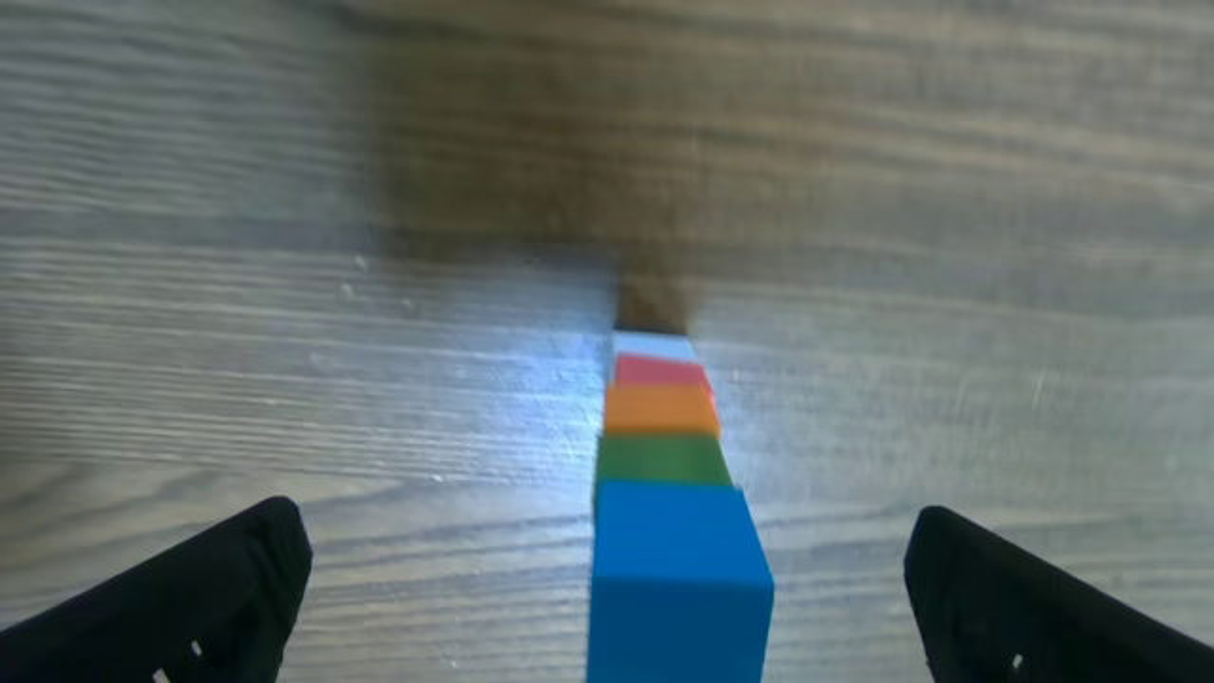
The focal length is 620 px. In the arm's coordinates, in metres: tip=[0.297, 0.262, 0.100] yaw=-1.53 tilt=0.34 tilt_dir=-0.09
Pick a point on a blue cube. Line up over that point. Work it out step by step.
Blue cube: pixel (680, 568)
Spot straight below the gripper: (611, 518)
Error right in the picture ≈ 0.010 m
Error up in the picture ≈ -0.003 m
Picture right, in the arm's axes = (cos(yaw), sin(yaw)) = (cos(-1.53), sin(-1.53)) = (0.041, -0.999)
Picture up, in the arm's axes = (-sin(yaw), cos(yaw)) = (0.999, 0.041)
Move = error right * picture right + error up * picture up = 0.010 * (0.041, -0.999) + (-0.003) * (0.999, 0.041) = (-0.003, -0.010) m
Target = tip + move = (0.297, 0.262) + (-0.003, -0.010) = (0.294, 0.252) m
Distance to move = sqrt((-0.003)^2 + (-0.010)^2) = 0.010 m
Lined up to begin with (within 0.02 m)? 0.010 < 0.02, so yes
